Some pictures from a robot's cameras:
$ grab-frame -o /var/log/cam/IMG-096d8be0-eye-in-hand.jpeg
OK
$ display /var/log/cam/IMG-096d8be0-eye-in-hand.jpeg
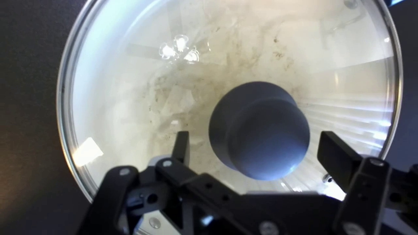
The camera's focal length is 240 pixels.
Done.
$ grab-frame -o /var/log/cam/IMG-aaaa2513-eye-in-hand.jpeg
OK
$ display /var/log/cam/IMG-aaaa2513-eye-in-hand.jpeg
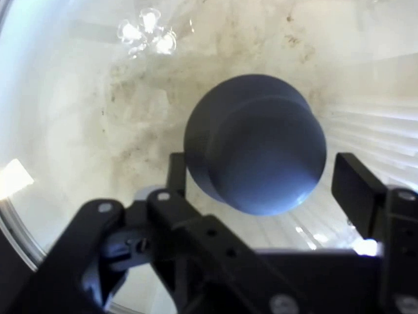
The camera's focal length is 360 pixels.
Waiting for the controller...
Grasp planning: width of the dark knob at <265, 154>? It measures about 2.5 inches.
